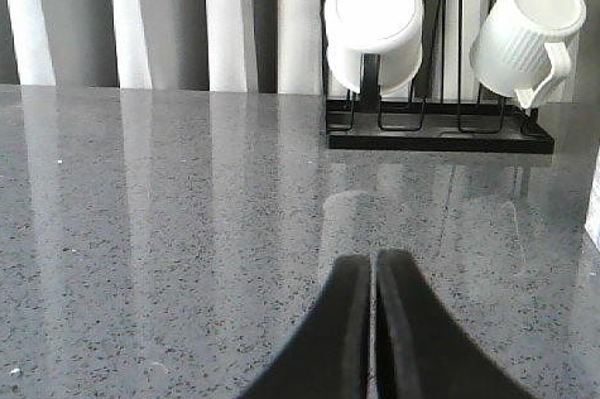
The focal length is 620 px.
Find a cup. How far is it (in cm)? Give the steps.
Pixel: (518, 56)
Opposite edges: (489, 14), (568, 56)
Size in the image = √((568 - 489)² + (56 - 14)²) = 89 px
Actual size ≈ 8.2 cm
Depth = focal length × actual size / size in the image = 620 × 8.2 / 89 = 57.1 cm
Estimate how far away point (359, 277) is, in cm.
10.2
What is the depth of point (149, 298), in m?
0.346
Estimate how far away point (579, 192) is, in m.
0.519
